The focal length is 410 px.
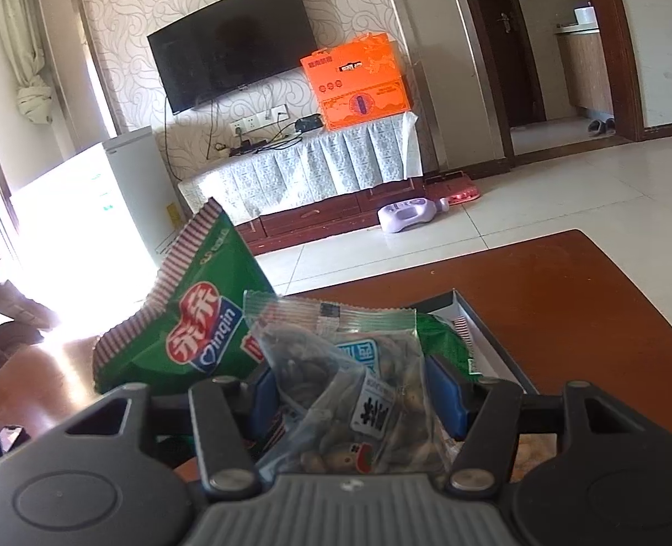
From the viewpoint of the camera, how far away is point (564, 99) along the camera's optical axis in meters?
2.971

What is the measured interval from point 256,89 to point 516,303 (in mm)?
2155

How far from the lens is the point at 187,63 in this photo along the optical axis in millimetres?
2020

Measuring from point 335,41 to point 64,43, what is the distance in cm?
189.3

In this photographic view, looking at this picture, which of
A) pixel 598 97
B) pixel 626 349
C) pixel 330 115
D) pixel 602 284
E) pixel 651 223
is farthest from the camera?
pixel 598 97

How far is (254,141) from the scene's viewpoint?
229.1 cm

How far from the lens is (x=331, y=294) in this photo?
0.537m

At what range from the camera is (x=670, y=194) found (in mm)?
1333

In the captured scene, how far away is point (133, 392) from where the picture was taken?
79mm

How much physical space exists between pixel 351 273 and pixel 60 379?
1.192m

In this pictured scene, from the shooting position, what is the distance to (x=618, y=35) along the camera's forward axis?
68.02 inches

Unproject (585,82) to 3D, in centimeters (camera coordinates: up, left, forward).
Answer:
(150.0, -195.4, 253.8)

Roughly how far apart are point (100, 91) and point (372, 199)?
1916 mm

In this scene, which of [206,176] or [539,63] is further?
[539,63]

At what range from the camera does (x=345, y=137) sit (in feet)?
5.884

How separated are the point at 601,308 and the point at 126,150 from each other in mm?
2210

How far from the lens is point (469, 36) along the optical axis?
185.0cm

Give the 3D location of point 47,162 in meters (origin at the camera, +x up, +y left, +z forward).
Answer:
(0.750, 2.017, 2.257)

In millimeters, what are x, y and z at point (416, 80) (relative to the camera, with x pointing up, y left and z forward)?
(1030, -423, 2001)

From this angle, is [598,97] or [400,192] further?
[598,97]

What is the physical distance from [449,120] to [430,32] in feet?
1.653

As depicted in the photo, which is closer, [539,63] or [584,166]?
[584,166]

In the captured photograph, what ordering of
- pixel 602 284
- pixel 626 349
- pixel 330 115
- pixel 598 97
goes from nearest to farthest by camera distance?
pixel 626 349 → pixel 602 284 → pixel 330 115 → pixel 598 97
